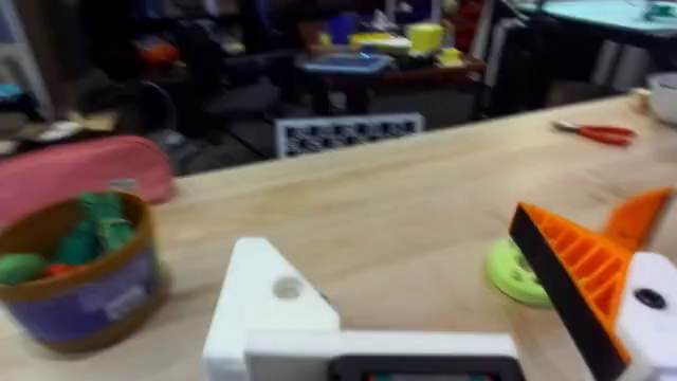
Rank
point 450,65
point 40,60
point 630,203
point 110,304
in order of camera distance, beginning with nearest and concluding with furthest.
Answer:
point 110,304 < point 630,203 < point 450,65 < point 40,60

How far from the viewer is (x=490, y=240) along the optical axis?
0.461m

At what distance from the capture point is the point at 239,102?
7.916 feet

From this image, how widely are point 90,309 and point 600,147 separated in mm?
766

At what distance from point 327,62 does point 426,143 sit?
1.005 metres

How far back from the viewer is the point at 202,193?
23.31 inches

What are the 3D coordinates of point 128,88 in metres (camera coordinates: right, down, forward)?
(-1.587, -0.813, 2.952)

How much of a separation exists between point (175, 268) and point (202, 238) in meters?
0.056

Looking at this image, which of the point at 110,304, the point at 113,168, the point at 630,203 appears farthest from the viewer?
the point at 113,168

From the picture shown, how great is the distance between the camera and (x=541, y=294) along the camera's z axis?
36.3 centimetres

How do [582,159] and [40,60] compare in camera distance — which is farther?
[40,60]

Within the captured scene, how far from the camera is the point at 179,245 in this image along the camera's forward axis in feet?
1.585

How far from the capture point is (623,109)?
0.806m

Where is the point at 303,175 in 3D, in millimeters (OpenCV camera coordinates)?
(-53, -31, 623)

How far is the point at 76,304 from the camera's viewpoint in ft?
1.076

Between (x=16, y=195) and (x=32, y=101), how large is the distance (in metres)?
2.995

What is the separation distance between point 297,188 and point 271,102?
1923 millimetres

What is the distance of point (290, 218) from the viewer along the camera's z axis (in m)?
0.522

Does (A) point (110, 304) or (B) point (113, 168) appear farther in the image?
(B) point (113, 168)

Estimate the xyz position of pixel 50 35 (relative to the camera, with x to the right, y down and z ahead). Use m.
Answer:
(-2.195, -1.222, 2.962)

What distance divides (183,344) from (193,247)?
148 millimetres

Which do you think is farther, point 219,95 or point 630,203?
point 219,95

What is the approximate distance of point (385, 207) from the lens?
1.744 ft
